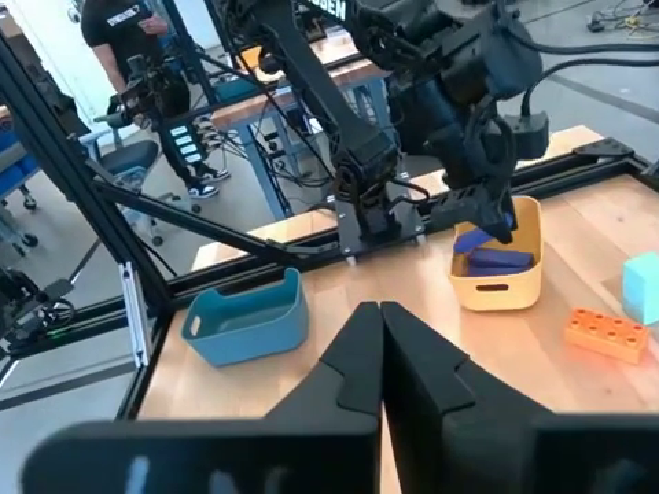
Depth reading at the spot at pixel (640,37)?
Options: 1.695 m | 0.473 m | 3.208 m | 0.895 m
3.208 m
Measure the spot at pixel (370,384) to the spot at pixel (51,262), straight line.
Options: 2.126 m | 3.754 m | 1.204 m
3.754 m
Tell me the distance from the camera to the spot at pixel (639,87).
Options: 1.458 m | 2.648 m
2.648 m
What's farther from the viewpoint: the spot at pixel (51,262) or the spot at pixel (41,330)?
Options: the spot at pixel (51,262) | the spot at pixel (41,330)
the spot at pixel (51,262)
